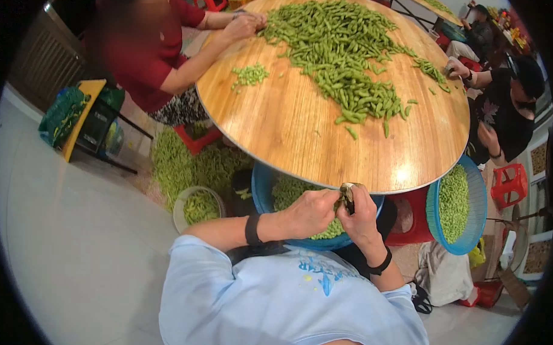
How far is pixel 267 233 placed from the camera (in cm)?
31.4

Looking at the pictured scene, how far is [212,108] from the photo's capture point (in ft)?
1.587

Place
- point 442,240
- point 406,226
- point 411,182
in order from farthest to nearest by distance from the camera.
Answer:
point 406,226
point 442,240
point 411,182

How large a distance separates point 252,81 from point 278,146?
0.733ft

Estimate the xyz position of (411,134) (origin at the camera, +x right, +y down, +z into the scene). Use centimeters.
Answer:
(37.2, -10.2, 40.5)

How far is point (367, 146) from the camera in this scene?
0.411 metres

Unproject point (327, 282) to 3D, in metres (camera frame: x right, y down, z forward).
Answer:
(0.079, 0.174, 0.248)

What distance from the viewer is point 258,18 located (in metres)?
0.493

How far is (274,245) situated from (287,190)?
345 millimetres

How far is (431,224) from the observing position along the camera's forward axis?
19.57 inches

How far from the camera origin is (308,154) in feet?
1.383

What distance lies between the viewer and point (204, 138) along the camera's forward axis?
4.050ft

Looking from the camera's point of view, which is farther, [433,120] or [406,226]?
[406,226]

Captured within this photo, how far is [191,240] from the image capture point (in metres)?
0.293

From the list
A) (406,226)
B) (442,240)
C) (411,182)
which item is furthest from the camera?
(406,226)

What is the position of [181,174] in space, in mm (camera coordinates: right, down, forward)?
(-695, 20, 1229)

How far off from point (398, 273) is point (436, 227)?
1.104ft

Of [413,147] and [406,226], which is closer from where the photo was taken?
[413,147]

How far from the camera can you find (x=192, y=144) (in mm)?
1200

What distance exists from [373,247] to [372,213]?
7.4 cm

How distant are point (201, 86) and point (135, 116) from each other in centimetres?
152.7

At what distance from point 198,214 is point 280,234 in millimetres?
774
